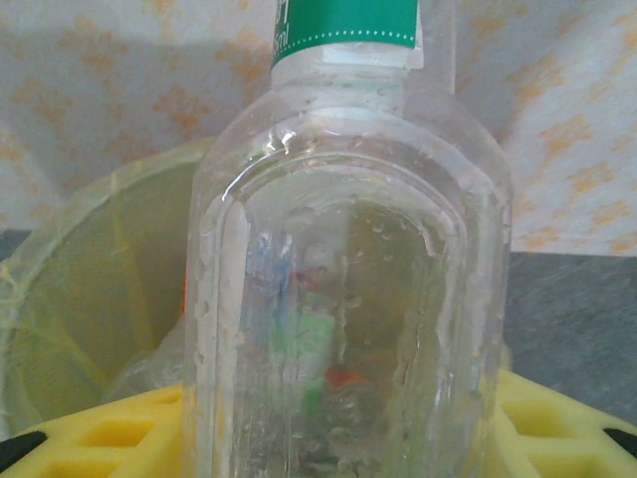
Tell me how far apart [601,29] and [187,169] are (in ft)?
1.25

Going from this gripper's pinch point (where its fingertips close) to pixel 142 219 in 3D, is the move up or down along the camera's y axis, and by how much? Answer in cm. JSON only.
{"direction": "up", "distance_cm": 5.0}

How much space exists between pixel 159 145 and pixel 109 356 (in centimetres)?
25.8

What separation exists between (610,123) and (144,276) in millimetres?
506

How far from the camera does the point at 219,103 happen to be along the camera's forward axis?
0.41m

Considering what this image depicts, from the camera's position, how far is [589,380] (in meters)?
0.50

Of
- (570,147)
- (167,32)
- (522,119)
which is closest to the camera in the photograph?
(167,32)

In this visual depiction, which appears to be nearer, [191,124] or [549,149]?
[191,124]

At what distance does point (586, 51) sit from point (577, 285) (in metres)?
0.36

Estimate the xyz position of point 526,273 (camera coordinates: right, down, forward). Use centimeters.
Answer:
(32.5, 5.1, 59.6)

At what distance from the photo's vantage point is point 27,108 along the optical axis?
0.41 metres

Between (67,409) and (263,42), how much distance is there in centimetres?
32.3

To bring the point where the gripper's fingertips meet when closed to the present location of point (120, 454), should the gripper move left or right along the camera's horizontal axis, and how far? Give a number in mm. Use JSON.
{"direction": "left", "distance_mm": 31}

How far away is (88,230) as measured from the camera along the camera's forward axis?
252mm

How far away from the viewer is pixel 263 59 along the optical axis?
1.218 feet

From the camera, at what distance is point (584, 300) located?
57.5cm

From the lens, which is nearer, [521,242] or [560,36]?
[560,36]

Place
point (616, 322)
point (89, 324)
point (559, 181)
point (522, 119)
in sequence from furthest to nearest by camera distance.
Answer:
point (616, 322)
point (559, 181)
point (522, 119)
point (89, 324)

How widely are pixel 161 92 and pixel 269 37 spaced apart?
4.99 inches

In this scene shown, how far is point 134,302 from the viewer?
0.31 m

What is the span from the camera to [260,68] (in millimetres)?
378

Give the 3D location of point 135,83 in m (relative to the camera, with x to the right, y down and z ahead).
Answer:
(-0.178, -0.157, 0.389)

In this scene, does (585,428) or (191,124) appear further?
(191,124)

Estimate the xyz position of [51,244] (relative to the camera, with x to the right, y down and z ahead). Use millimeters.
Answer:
(-156, 3, 230)

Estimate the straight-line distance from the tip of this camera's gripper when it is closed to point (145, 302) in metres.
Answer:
0.27

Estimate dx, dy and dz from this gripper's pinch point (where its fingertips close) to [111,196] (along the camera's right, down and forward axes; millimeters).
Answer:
(-136, -64, 166)

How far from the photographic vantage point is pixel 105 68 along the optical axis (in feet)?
1.23
